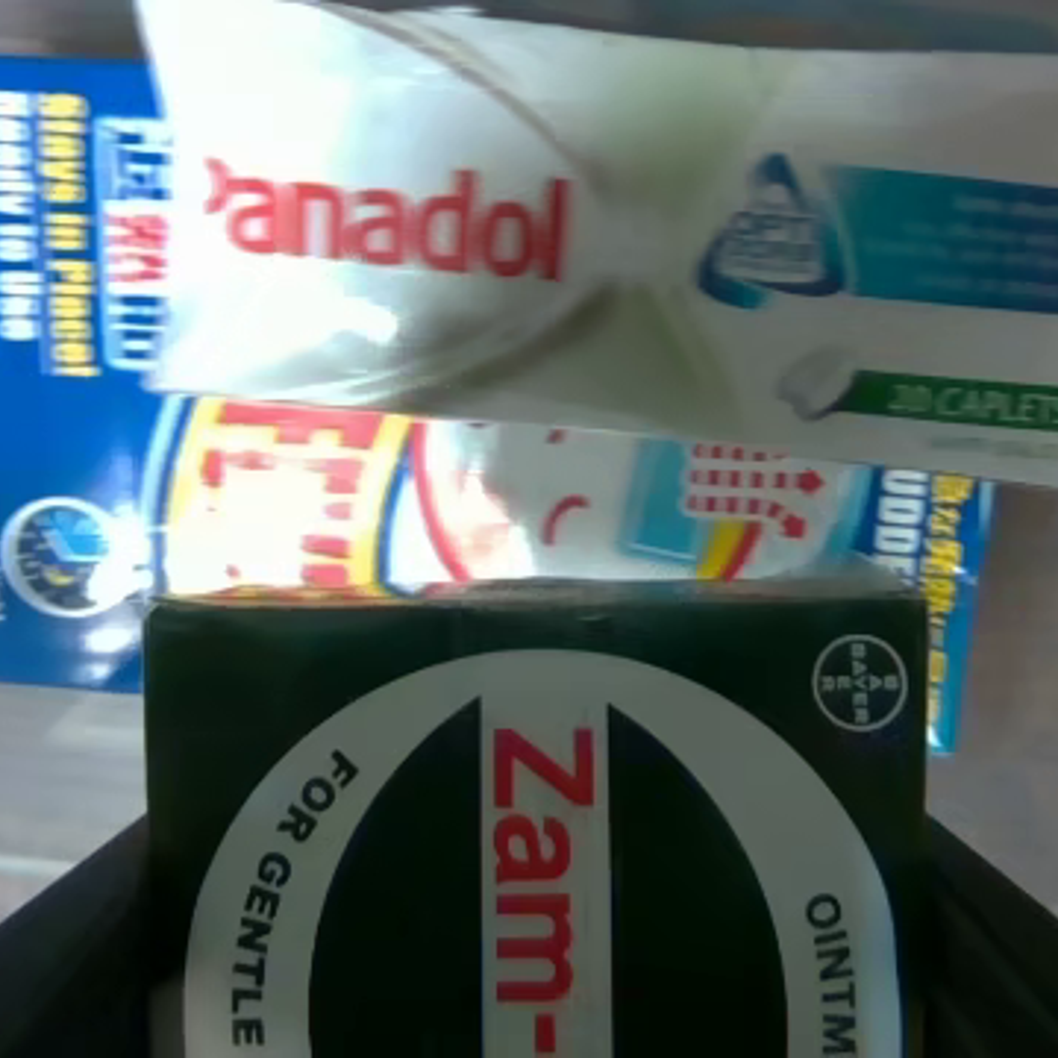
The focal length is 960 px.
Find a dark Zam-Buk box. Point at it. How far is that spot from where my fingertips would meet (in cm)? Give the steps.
Where the fingertips would meet: at (544, 874), depth ≈ 9.5 cm
Dark Zam-Buk box: at (539, 803), depth ≈ 7.3 cm
Ahead = object depth − fingertip depth = 7.3 − 9.5 = -2.2 cm
Right of the fingertips ≈ 0.0 cm
Down from the fingertips ≈ -1.4 cm
Total distance = √(ahead² + right² + down²) = √((-2.2)² + 0.0² + (-1.4)²) = 2.6 cm
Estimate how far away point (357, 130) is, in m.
0.117
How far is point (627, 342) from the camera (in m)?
0.121
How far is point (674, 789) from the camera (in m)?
0.073
